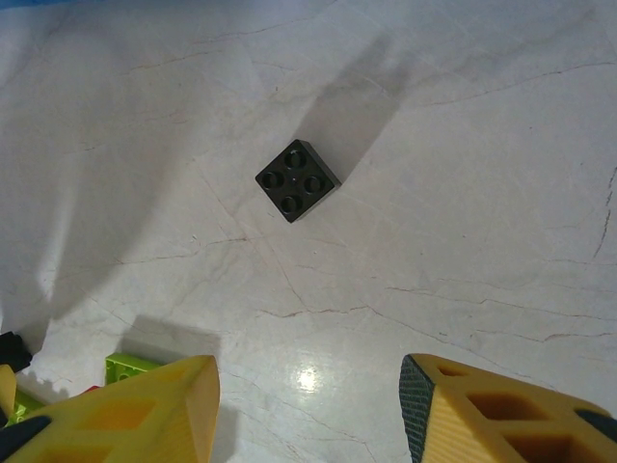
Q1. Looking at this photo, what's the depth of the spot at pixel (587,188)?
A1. approx. 17.5 centimeters

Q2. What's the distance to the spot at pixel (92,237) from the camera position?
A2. approx. 26.5 centimeters

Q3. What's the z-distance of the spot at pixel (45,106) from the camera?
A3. approx. 25.9 centimeters

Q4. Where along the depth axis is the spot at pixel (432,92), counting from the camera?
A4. approx. 18.8 centimeters

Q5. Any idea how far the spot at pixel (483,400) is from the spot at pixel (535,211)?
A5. approx. 14.3 centimeters

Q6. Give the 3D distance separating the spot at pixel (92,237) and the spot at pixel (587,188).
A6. approx. 29.7 centimeters

